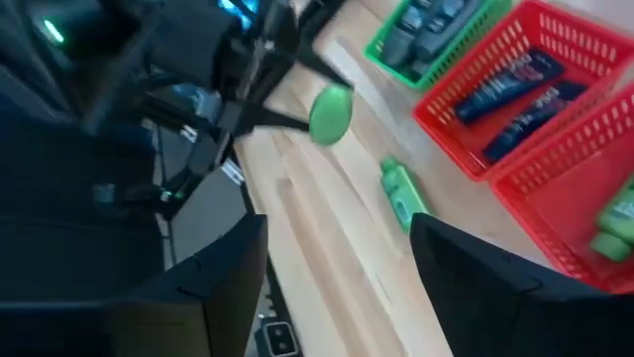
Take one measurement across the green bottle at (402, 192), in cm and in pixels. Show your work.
True size ≈ 3.4 cm
Edges: (389, 199), (416, 186)
Size in the image = √((416 - 389)² + (199 - 186)²) = 30 px
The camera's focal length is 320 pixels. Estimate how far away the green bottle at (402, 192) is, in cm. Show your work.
Distance from the camera = focal length · true size / size in the image = 320 · 3.4 / 30 = 36.3 cm
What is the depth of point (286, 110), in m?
0.60
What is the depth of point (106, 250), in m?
2.19
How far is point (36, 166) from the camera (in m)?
2.26
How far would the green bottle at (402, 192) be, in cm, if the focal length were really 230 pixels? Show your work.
Distance from the camera = focal length · true size / size in the image = 230 · 3.4 / 30 = 26.1 cm
